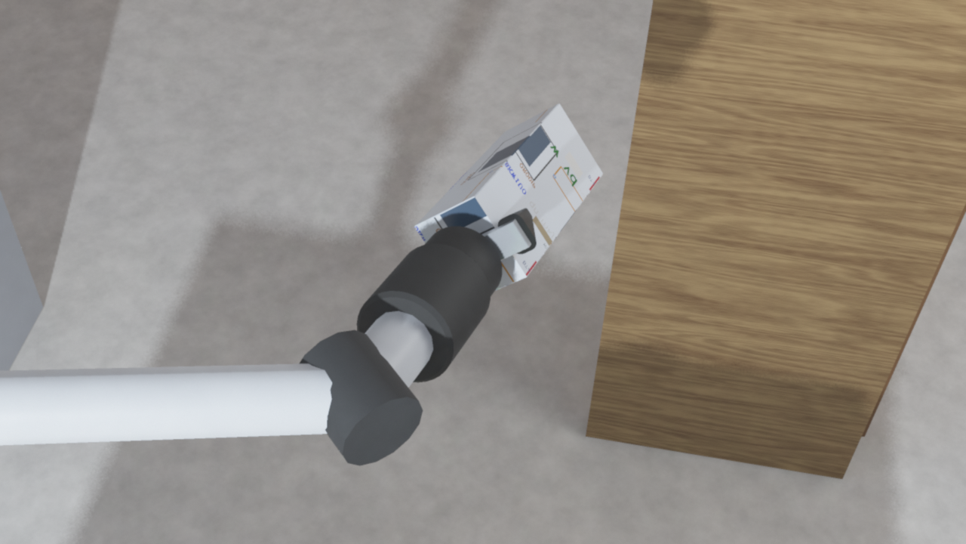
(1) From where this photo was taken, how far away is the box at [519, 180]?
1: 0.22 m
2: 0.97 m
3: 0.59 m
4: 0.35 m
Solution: 2
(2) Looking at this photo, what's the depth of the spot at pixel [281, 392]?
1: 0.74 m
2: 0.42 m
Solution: 1
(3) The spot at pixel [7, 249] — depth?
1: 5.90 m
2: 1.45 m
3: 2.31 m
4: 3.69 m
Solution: 3
